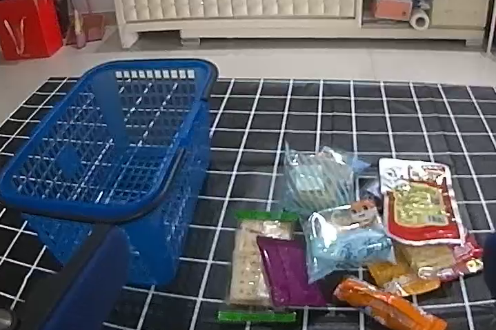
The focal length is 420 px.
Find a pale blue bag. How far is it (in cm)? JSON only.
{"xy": [346, 246], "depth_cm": 36.9}
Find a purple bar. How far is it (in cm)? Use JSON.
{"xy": [288, 270], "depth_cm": 36.6}
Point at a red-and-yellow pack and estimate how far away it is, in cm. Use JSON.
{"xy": [422, 204], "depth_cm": 42.3}
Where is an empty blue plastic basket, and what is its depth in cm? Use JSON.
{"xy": [112, 156], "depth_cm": 50.6}
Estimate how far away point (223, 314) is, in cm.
33.6
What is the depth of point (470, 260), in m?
0.383
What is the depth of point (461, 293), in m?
0.356
